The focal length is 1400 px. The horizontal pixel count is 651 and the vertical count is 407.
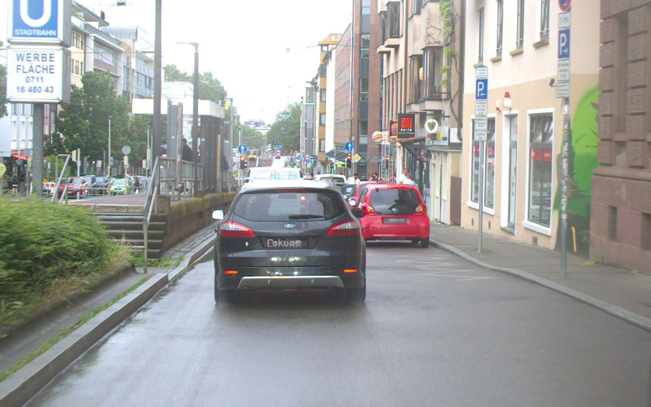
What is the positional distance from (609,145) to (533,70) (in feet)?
18.9

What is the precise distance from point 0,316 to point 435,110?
4296cm

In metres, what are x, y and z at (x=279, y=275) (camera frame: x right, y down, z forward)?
(-0.50, 0.79, 15.40)

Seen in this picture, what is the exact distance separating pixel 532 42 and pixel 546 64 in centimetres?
293

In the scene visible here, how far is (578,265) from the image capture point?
76.7 feet

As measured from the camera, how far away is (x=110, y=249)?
56.1 ft

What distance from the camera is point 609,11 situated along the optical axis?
89.0 ft

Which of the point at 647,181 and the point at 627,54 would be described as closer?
the point at 647,181

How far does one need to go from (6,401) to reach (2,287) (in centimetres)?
276

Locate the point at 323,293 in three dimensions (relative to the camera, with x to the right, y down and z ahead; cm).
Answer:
(-2, 104, 1619)

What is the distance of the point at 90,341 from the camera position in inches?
468

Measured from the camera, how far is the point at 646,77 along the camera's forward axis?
71.7ft

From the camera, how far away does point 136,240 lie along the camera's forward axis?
19948mm

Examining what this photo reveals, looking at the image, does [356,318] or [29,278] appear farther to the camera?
[356,318]

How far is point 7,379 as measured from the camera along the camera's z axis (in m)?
9.57

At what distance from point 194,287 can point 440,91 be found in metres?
30.0

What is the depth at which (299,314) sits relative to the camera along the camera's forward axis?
50.8ft

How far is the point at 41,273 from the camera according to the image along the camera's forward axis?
1396 centimetres

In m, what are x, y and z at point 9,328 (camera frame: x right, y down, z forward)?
(-2.56, 1.01, 11.32)

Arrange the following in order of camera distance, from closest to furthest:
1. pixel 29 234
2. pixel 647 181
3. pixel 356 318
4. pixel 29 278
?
pixel 29 234, pixel 29 278, pixel 356 318, pixel 647 181

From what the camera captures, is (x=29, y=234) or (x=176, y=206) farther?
(x=176, y=206)

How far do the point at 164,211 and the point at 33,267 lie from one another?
1220cm

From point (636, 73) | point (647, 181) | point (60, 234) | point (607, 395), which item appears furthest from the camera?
point (636, 73)
